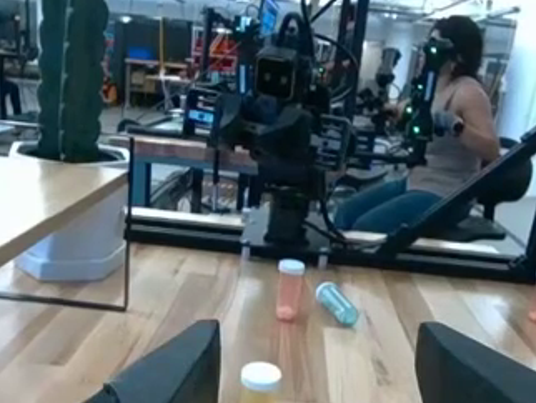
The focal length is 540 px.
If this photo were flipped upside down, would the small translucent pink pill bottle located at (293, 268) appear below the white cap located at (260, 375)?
Yes
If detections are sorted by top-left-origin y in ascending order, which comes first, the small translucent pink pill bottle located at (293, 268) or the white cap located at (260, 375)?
The small translucent pink pill bottle
